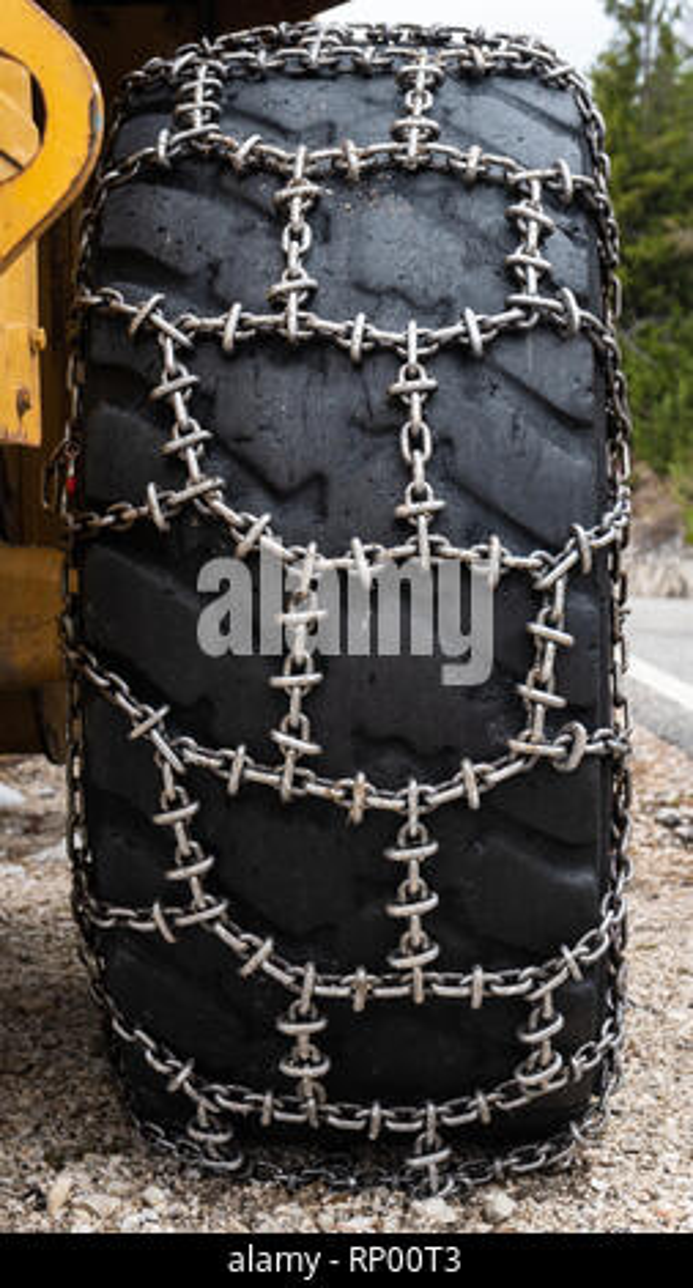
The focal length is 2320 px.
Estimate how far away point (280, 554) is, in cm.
309.0
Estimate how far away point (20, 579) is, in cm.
366.1
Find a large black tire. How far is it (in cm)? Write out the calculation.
Pixel: (330, 500)
Opposite edges: (305, 39), (338, 1141)
Span in the image = √((338 - 305)² + (1141 - 39)²) = 1102 px
Actual span ≈ 150.0 cm
Depth = focal length × actual span / span in the image = 2320 × 150.0 / 1102 = 315.8 cm
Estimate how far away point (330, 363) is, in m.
3.13
